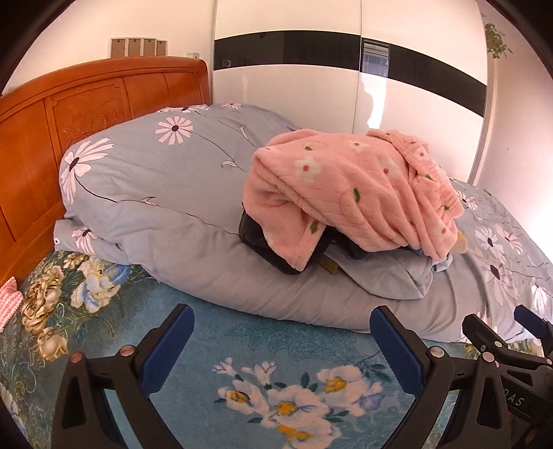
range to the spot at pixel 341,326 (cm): 29.9
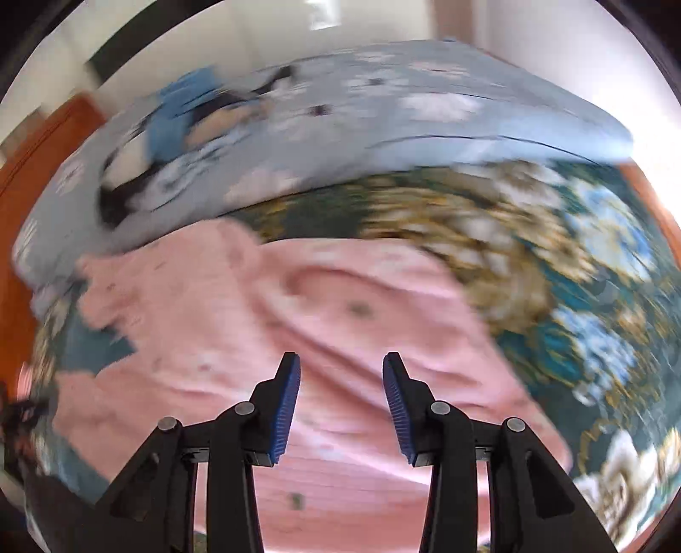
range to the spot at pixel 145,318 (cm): 31.9
